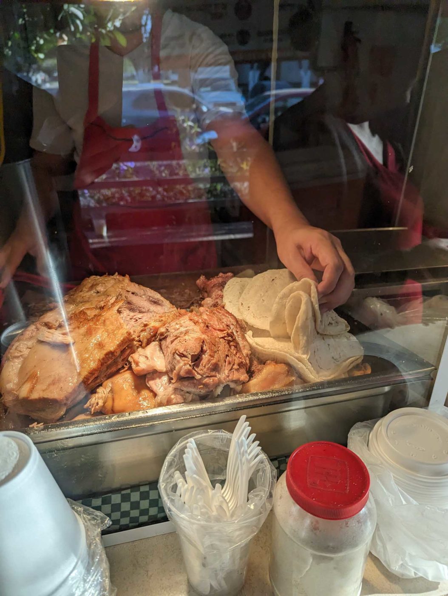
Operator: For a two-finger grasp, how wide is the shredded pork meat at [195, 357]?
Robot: Around 17 centimeters, I'd say.
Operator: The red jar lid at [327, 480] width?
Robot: I'd estimate 10 centimeters.
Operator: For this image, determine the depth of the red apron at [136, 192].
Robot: About 82 centimeters.
